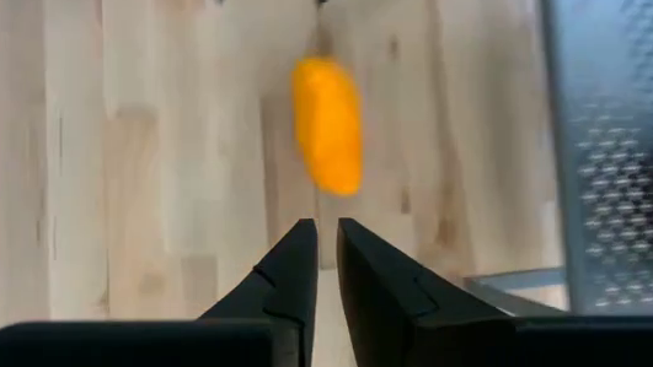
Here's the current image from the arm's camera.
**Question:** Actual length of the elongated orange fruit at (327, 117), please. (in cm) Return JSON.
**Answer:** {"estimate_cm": 10.9}

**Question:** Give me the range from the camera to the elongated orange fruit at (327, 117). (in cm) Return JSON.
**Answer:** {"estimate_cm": 31.1}

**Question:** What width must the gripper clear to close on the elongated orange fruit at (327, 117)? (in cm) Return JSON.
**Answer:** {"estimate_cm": 5.2}

